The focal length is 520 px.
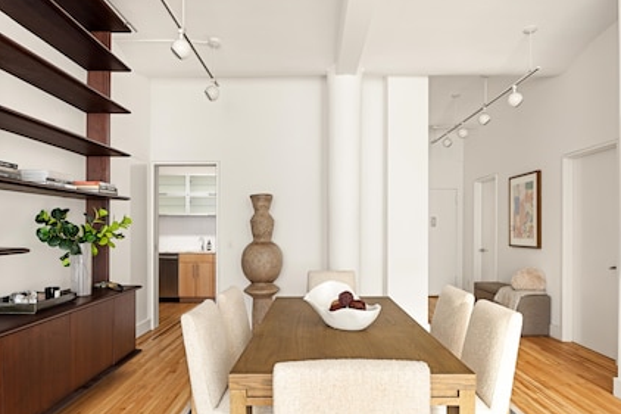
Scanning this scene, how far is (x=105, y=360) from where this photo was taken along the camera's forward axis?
3687 mm

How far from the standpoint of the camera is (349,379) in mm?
1504

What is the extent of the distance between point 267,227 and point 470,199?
3993 millimetres

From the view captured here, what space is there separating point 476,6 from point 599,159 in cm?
208

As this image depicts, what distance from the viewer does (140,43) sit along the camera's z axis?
4.96m

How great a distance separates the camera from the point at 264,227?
568cm

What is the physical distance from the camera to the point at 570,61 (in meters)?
5.27

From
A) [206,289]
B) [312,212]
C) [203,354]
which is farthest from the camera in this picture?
[206,289]

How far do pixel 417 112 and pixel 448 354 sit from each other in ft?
13.5

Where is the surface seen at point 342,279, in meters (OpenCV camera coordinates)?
(0.25, 0.57, 4.06)

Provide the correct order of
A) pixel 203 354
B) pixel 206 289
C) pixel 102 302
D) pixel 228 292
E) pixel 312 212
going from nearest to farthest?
pixel 203 354 < pixel 228 292 < pixel 102 302 < pixel 312 212 < pixel 206 289

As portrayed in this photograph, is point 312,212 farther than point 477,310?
Yes

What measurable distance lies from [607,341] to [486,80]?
125 inches

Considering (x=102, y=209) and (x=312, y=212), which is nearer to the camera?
(x=102, y=209)

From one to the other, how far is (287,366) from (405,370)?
350 millimetres

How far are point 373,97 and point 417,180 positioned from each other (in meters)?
1.09

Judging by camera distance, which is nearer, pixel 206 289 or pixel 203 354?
pixel 203 354

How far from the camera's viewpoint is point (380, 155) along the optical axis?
5924 millimetres

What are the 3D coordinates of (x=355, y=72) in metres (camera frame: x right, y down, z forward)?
(0.47, -1.40, 5.48)

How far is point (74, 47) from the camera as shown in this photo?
3927 mm

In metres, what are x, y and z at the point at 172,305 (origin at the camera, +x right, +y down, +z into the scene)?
(-2.08, 1.50, 7.86)

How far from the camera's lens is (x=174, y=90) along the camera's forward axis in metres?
6.18

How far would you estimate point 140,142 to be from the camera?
590 centimetres
